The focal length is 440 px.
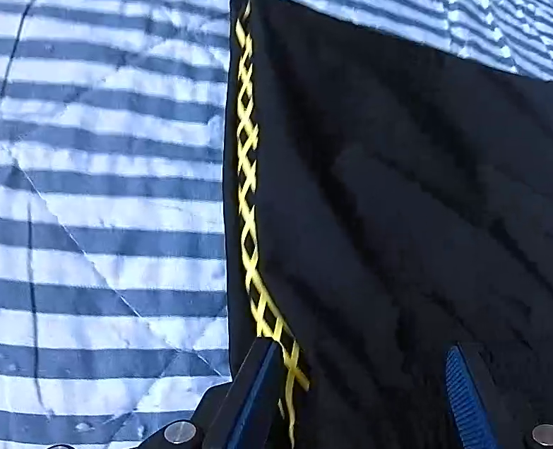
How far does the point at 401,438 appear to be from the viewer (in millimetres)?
159

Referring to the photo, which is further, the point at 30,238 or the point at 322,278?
the point at 322,278

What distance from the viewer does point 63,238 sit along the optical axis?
147 millimetres

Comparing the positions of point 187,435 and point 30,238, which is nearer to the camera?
point 187,435

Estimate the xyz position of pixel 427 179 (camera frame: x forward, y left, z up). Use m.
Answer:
(0.221, -0.080, 0.024)

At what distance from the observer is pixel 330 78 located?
0.219m

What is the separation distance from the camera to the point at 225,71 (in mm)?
202

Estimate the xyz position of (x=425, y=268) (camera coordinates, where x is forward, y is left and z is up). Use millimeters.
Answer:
(201, -71, -21)

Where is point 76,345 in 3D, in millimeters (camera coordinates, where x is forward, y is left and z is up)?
(135, 70, -40)

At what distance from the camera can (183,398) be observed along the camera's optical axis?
0.465 ft

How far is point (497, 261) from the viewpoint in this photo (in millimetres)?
218

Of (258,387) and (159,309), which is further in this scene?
(159,309)

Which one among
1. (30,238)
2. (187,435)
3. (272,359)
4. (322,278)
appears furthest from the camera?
(322,278)

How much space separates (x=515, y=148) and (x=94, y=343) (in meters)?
0.275

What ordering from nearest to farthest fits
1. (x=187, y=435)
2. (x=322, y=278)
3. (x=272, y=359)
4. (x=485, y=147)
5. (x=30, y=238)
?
(x=187, y=435) → (x=272, y=359) → (x=30, y=238) → (x=322, y=278) → (x=485, y=147)

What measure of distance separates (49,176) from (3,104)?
1.70 inches

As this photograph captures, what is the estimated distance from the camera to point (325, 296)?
0.564ft

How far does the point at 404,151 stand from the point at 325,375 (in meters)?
0.125

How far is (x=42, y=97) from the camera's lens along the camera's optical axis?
0.163m

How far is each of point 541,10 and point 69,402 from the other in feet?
1.900

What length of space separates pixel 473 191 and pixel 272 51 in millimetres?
137

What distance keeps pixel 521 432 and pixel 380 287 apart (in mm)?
118

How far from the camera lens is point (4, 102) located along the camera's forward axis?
0.510 ft
